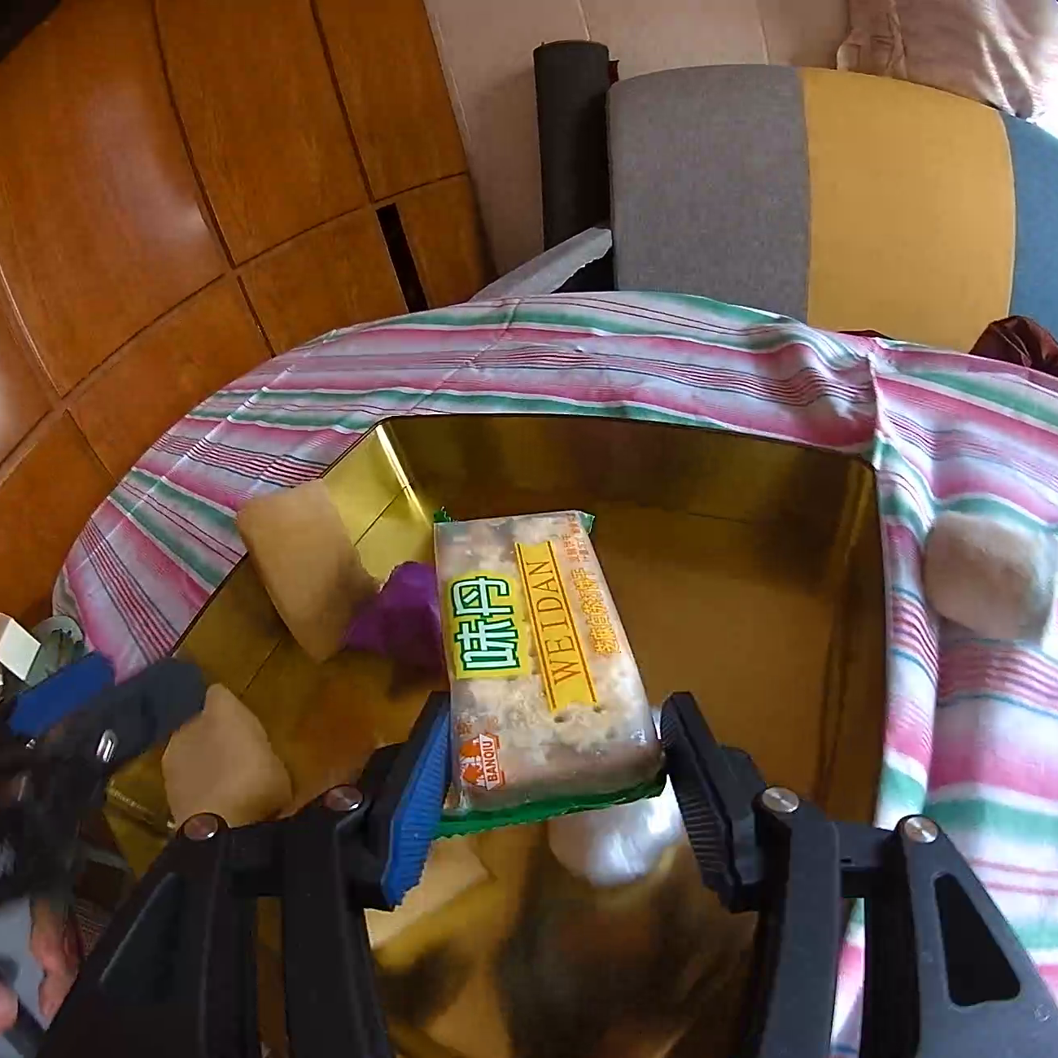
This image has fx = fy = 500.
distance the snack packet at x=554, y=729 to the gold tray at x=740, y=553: 153 mm
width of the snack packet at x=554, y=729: 45 mm
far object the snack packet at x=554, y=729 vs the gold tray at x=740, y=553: the gold tray
